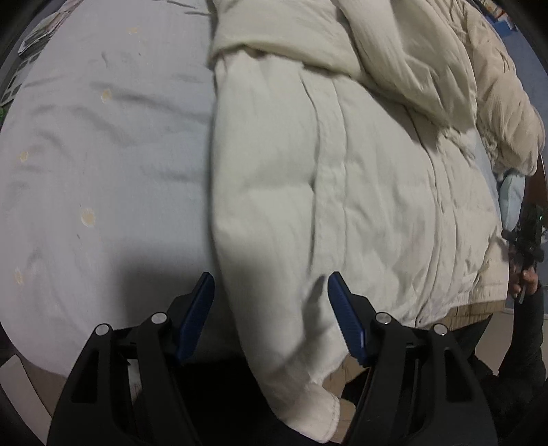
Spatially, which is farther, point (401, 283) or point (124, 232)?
point (401, 283)

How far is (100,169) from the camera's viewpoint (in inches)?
4.65

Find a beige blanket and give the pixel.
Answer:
[496,75]

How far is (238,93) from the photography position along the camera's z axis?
120 mm

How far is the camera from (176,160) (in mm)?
139

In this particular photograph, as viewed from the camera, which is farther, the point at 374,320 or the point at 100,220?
the point at 100,220

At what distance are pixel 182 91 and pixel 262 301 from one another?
17.6cm

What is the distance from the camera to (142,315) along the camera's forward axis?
12.5 centimetres

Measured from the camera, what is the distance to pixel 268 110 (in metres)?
0.124

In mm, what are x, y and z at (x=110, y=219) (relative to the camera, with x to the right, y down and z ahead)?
(-119, -4, 121)

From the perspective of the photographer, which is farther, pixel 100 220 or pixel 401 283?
pixel 401 283

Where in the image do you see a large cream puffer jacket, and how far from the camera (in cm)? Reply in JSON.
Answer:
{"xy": [343, 178], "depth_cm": 14.2}

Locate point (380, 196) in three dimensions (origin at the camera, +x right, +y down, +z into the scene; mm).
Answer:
(87, -23, 155)

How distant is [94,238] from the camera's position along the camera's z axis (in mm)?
116

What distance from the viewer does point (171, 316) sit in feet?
0.251

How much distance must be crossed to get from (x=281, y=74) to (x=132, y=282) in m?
0.187

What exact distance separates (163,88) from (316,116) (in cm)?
13.2

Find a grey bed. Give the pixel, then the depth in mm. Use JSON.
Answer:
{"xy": [96, 164], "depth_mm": 117}

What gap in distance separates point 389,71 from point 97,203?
276 mm

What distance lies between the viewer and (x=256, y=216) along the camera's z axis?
0.120 metres
